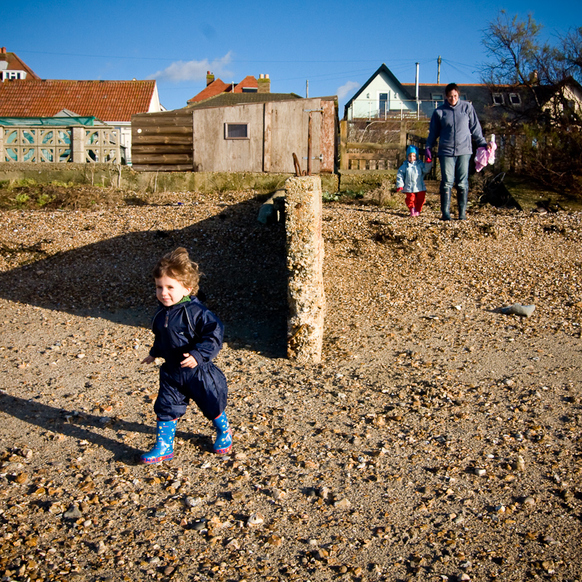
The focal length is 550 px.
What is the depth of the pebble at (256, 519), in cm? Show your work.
Edges: (247, 519), (264, 519)
True span ≈ 8.1 cm
Span in the image = 264 − 247 = 17 px
Distance = focal length × true span ÷ span in the image = 550 × 8.1 ÷ 17 = 262.1 cm
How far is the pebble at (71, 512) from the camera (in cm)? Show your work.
Edges: (62, 514), (82, 514)
True span ≈ 10.0 cm
Span in the image = 82 − 62 = 20 px
Distance = focal length × true span ÷ span in the image = 550 × 10.0 ÷ 20 = 275.0 cm
